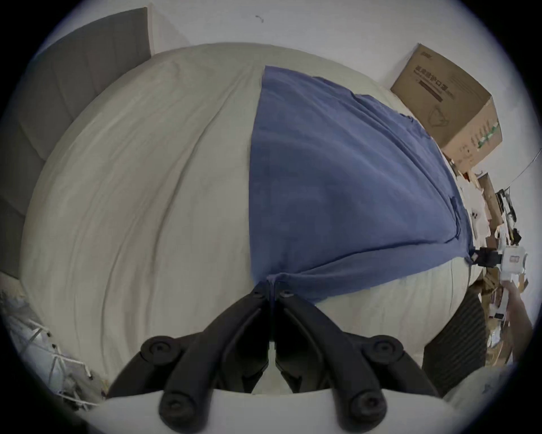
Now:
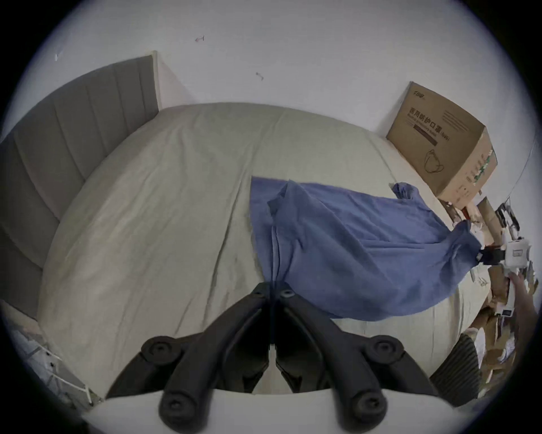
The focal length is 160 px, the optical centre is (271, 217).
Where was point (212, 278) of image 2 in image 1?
[202, 147]
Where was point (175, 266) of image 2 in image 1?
[158, 143]
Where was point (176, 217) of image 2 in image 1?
[167, 107]
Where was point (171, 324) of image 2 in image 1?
[138, 210]
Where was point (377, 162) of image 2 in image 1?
[382, 99]
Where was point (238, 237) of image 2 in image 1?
[238, 114]
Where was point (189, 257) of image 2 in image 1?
[176, 133]
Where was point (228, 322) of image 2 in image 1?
on the gripper
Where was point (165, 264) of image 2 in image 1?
[146, 144]
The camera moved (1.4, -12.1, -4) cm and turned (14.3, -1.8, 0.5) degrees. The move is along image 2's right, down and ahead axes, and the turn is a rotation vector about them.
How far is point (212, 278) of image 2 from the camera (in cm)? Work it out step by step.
In image 1: (202, 147)
Lens distortion: too large to triangulate
Estimated depth ≈ 21.0 cm
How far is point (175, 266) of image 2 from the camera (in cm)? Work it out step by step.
In image 1: (158, 143)
Lens distortion: too large to triangulate
Estimated depth ≈ 20.9 cm
